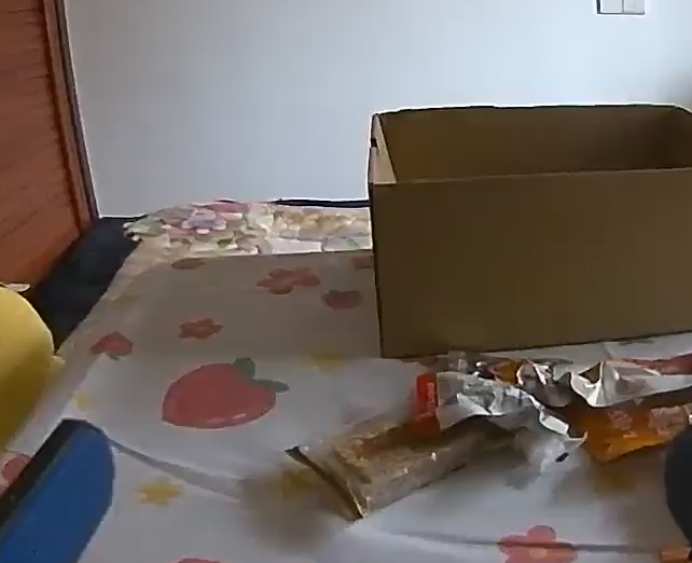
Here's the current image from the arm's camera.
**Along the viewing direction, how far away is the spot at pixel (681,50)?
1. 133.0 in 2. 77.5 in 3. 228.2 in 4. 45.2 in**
2

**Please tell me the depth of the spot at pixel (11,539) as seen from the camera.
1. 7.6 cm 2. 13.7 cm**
1

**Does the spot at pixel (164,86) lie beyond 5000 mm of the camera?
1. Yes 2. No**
2

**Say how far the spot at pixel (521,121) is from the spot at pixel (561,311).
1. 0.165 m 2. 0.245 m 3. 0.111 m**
2

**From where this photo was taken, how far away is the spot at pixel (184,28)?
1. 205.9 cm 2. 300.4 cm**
1

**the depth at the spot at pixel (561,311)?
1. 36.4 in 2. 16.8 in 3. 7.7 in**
2

